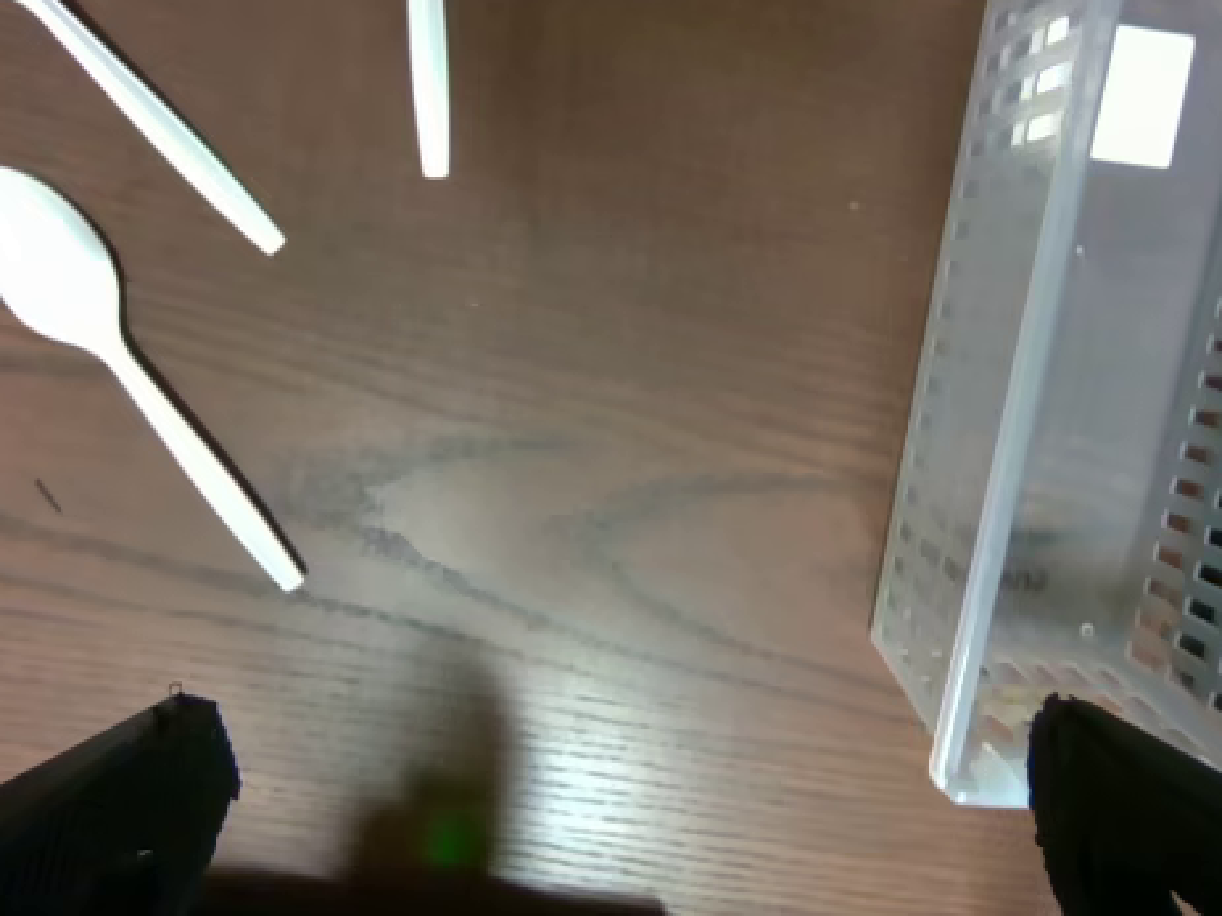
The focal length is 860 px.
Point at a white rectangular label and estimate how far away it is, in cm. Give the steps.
Position in the image: (1146, 98)
Edges: (1129, 166), (1157, 29)
Size in pixels = √((1157 - 1129)² + (166 - 29)²) = 140 px
True size ≈ 4.7 cm
Depth = focal length · true size / size in pixels = 860 · 4.7 / 140 = 28.9 cm
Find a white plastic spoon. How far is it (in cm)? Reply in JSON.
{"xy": [125, 373], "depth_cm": 28.8}
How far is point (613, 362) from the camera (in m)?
0.30
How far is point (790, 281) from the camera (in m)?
0.30
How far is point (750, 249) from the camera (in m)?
0.30
